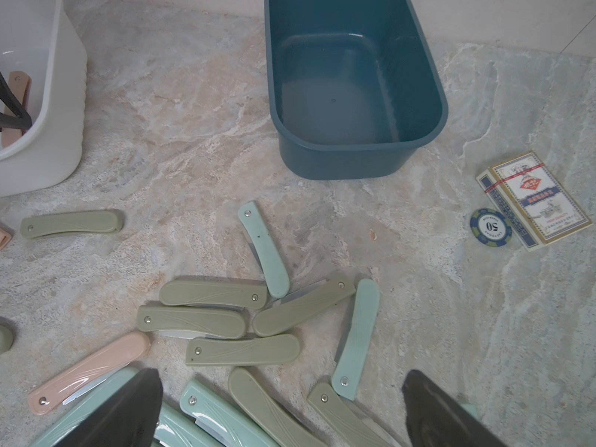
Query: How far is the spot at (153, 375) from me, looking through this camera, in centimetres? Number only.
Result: 8.3
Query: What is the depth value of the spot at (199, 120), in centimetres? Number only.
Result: 31.3
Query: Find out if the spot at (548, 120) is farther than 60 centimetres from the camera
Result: No.
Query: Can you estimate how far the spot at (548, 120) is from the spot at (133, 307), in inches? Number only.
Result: 20.4
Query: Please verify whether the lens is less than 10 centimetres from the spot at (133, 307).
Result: No.
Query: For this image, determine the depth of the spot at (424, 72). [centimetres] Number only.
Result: 27.3
